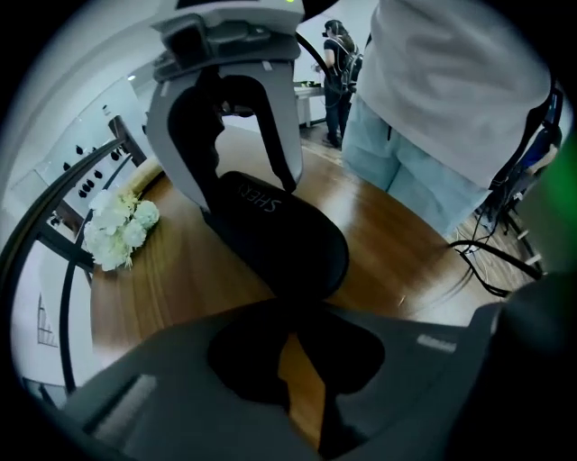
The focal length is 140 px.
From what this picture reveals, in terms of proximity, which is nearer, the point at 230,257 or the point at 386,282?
the point at 386,282

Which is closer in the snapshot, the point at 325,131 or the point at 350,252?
the point at 350,252

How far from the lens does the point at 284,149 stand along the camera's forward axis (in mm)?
83

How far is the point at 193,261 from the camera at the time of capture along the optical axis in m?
0.137

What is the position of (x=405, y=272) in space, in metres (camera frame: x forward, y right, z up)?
(0.105, 0.110, -0.039)

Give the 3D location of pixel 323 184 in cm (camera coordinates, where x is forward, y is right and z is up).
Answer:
(17.9, 4.6, 6.6)

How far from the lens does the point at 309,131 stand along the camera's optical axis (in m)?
2.109

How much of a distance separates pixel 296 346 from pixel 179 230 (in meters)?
0.202

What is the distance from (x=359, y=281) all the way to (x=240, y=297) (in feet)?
0.353

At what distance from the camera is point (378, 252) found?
12.0 centimetres

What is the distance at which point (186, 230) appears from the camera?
0.540ft

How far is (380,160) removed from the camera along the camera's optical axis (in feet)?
0.820

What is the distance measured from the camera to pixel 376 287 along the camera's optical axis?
0.103 m

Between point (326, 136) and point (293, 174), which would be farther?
point (326, 136)

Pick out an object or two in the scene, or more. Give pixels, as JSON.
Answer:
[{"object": "case", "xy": [276, 229]}]

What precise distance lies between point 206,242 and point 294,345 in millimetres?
143

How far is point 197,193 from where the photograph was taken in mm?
86

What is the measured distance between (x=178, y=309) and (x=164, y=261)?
0.236 feet
